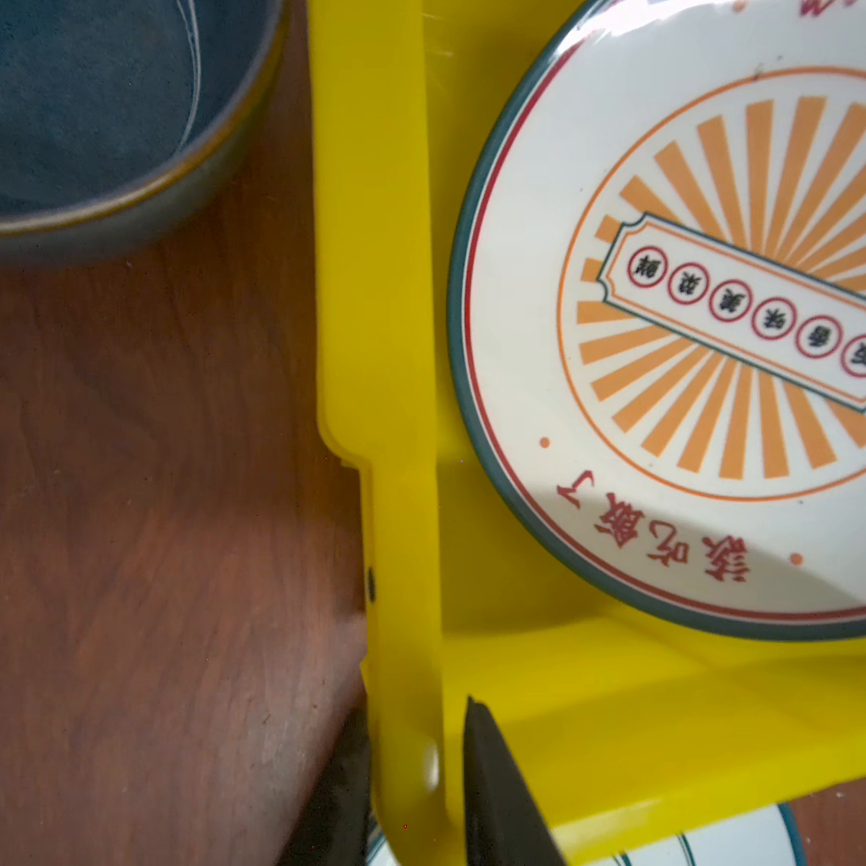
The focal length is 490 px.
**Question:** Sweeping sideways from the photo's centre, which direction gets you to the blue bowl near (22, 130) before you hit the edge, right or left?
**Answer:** left

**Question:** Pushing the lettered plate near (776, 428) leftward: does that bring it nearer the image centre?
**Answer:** yes

